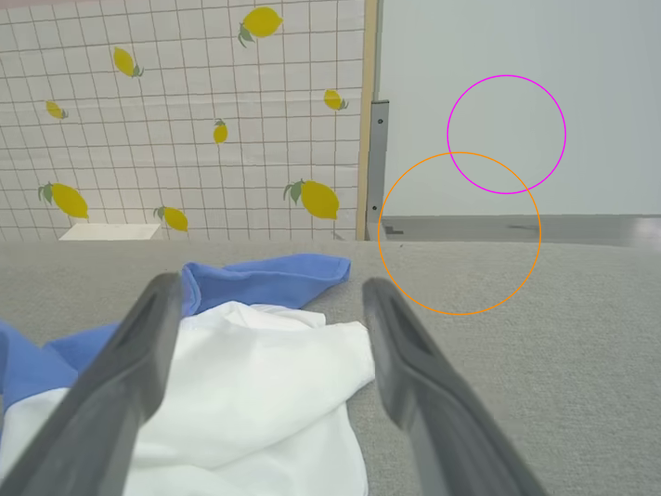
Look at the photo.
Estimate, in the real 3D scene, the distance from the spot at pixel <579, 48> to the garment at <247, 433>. approx. 1062 millimeters
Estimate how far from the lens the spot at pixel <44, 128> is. approx. 914 millimeters
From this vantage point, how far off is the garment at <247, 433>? approx. 244 millimeters
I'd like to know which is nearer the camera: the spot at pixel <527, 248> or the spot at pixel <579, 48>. the spot at pixel <527, 248>
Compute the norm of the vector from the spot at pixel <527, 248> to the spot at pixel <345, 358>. approx. 292 millimeters
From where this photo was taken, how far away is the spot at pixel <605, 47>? approx. 1004 millimeters
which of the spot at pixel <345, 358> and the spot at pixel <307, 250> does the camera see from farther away the spot at pixel <307, 250>
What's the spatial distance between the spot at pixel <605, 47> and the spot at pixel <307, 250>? approx. 873 millimeters
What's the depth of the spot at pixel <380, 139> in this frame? approx. 1047 millimeters
